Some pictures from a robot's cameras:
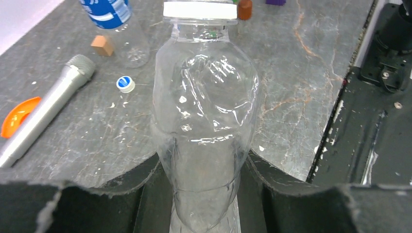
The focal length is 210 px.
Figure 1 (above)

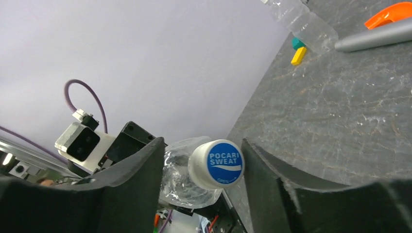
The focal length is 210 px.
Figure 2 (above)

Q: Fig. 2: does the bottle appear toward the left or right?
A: Right.
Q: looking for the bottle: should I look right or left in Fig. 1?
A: Left.
